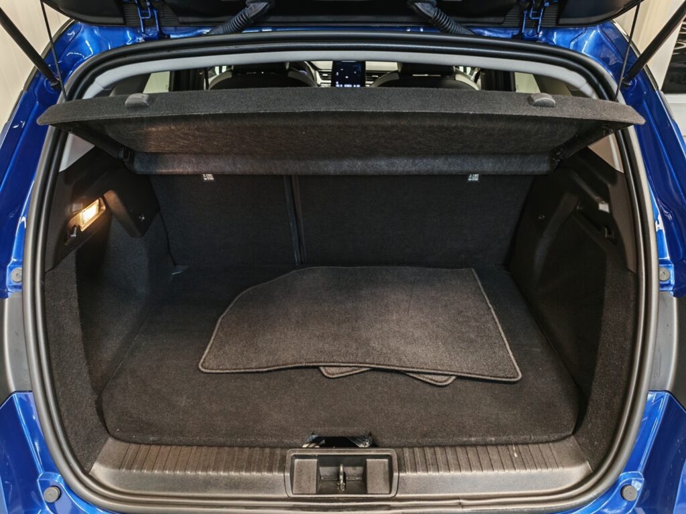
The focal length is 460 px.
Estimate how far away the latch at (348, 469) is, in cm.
82.8
